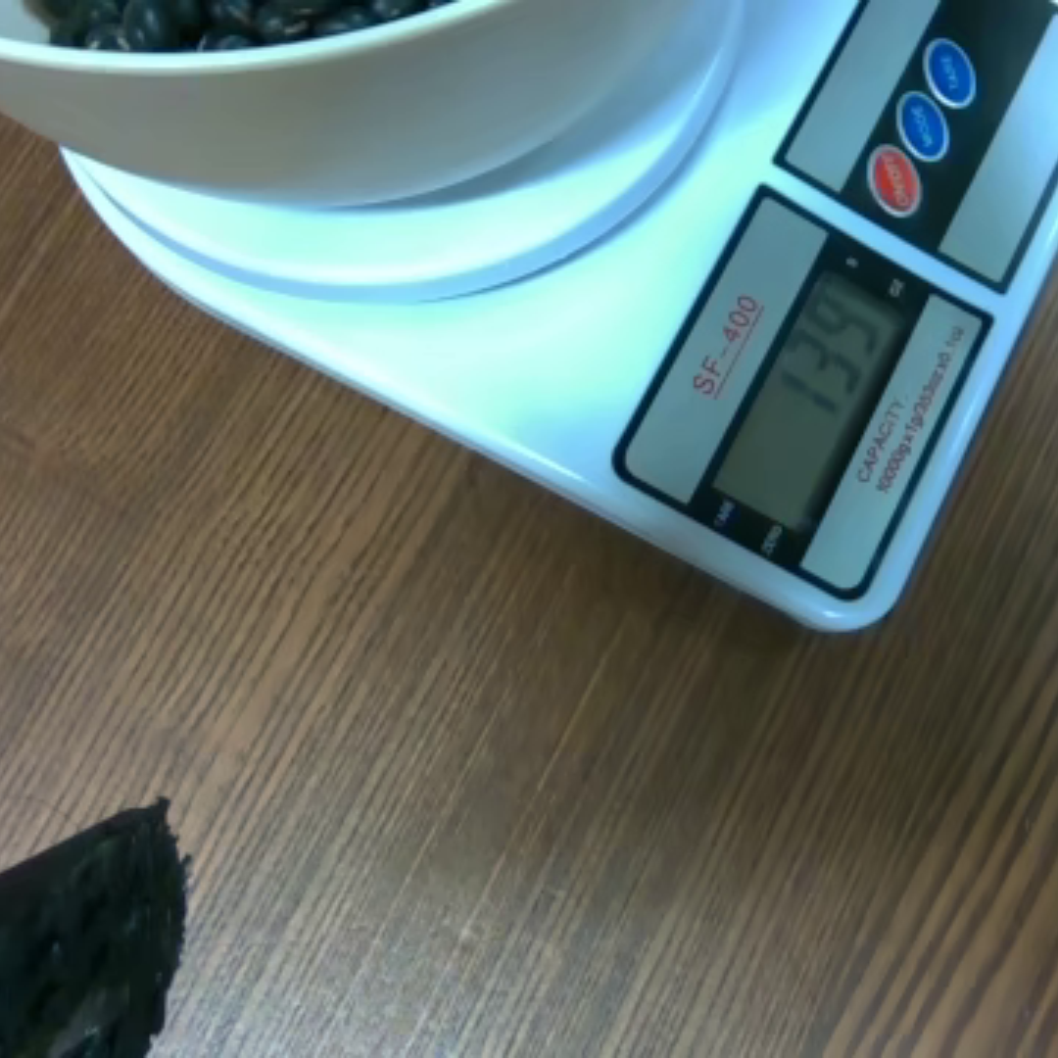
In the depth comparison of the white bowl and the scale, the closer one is the white bowl.
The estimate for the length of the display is 50 mm.
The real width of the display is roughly 20 mm.
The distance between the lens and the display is 188 mm.
